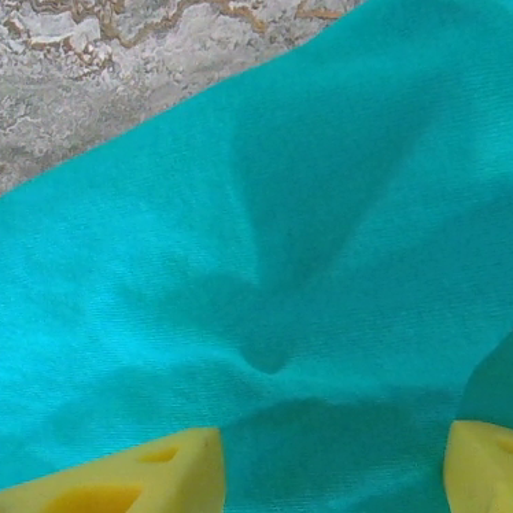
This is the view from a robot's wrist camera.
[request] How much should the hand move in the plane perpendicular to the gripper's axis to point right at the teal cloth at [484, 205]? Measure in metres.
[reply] 0.025 meters right / 0.040 meters up
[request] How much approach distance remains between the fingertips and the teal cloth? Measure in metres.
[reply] around 0.016 meters
